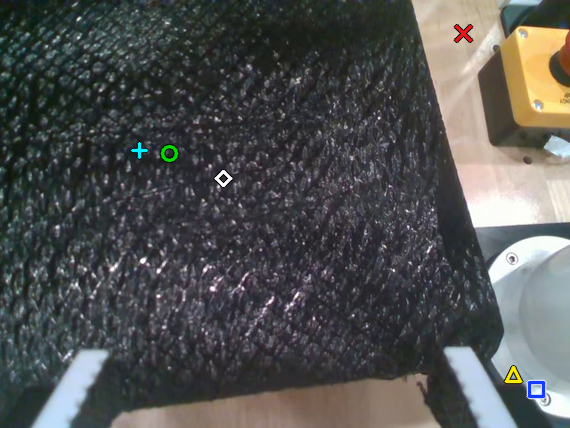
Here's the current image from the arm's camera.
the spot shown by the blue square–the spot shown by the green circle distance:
10.6 inches
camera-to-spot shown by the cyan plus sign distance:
11.1 inches
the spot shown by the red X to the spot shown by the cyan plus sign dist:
12.0 inches
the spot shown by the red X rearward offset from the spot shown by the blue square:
4.3 inches
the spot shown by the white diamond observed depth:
11.2 inches
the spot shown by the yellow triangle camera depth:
14.0 inches
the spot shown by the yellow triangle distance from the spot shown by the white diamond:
9.0 inches
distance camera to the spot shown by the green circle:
11.2 inches
